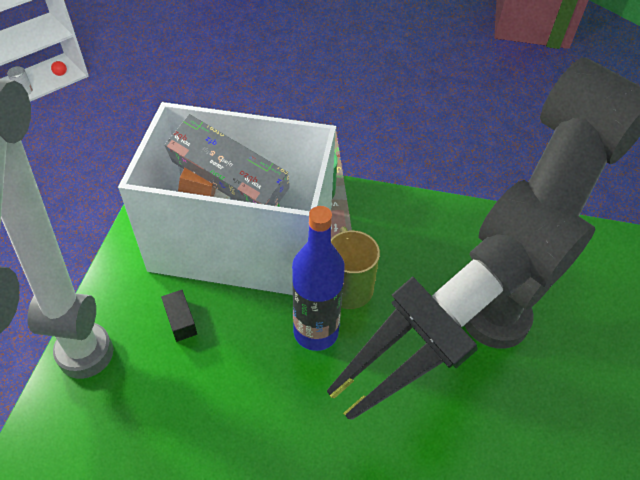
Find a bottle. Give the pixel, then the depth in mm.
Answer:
[317,285], 870 mm

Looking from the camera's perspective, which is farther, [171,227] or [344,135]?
[344,135]

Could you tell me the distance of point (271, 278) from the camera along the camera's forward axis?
1.053 metres

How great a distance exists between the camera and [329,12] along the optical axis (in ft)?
10.698

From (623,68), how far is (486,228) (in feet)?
9.099

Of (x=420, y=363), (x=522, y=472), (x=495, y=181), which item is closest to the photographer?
(x=420, y=363)

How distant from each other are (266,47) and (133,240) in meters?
2.133

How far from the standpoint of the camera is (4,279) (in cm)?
59.7

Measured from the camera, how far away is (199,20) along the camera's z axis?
318.8 centimetres

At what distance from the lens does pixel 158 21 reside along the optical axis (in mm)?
3174

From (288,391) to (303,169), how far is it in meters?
0.390

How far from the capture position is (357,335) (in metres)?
1.038

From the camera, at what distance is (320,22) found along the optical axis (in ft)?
10.505

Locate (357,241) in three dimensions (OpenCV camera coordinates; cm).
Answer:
(6.4, 0.3, 105.4)

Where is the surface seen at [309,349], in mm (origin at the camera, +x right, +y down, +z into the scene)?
(-17, 180, 1018)

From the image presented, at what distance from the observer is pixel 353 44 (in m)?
3.090

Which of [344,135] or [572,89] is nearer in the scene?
[572,89]

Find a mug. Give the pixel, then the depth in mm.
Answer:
(357, 259), 1093 mm

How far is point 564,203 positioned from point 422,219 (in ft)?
1.716
